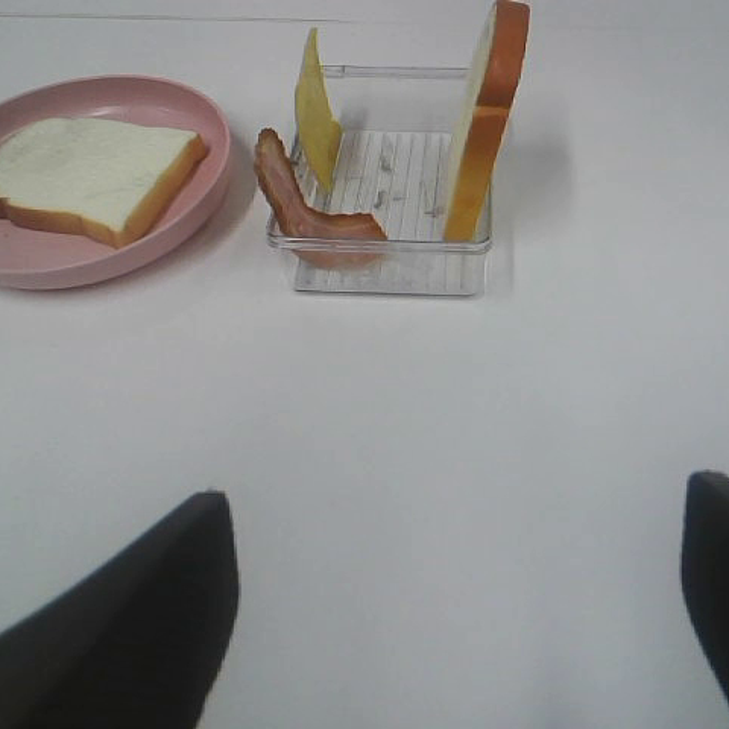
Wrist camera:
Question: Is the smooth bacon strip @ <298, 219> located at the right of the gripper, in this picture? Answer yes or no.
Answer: No

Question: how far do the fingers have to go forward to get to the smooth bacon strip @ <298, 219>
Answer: 346 mm

